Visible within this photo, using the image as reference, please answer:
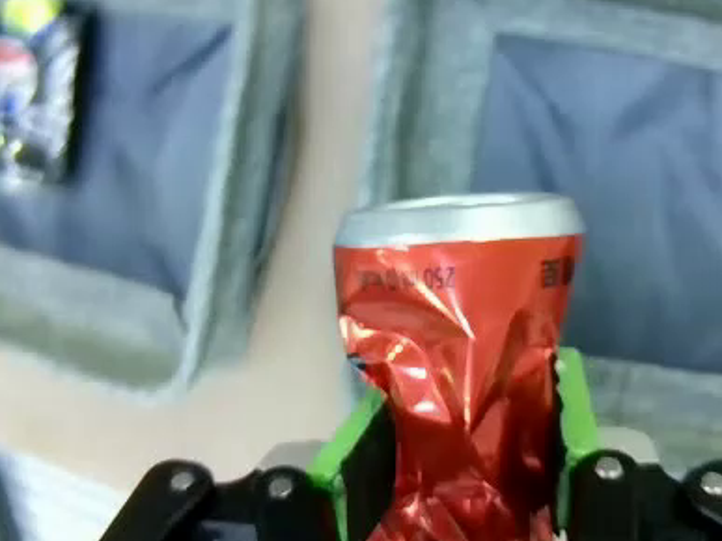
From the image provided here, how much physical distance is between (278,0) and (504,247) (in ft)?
0.704

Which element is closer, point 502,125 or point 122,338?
point 502,125

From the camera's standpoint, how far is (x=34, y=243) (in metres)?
0.401

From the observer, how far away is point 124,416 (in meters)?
0.418

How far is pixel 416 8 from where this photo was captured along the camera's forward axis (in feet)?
0.936

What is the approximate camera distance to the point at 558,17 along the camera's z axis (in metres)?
0.313

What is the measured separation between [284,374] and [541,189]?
17.6 cm

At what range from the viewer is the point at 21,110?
0.337 meters

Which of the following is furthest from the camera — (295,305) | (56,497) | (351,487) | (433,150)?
(56,497)

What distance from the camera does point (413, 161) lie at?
0.330m

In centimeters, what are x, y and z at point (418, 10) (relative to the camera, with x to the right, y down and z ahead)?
(2.4, -11.4, 28.7)

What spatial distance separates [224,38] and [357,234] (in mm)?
254

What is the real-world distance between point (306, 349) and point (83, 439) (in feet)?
0.585

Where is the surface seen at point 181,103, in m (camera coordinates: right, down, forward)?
(-0.101, -0.091, 0.365)

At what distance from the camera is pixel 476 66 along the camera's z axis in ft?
1.076

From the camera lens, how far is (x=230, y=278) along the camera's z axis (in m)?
0.328

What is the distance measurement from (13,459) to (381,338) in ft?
2.086

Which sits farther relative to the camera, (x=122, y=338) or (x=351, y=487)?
(x=122, y=338)

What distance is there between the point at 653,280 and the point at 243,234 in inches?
8.28

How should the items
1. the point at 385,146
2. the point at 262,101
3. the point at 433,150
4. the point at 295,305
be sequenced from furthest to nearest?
the point at 295,305
the point at 433,150
the point at 262,101
the point at 385,146

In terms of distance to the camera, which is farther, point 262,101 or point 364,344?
point 262,101

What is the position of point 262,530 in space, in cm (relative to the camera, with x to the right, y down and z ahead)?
(-1.7, 4.4, 11.1)

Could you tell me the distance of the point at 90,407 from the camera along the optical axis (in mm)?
422
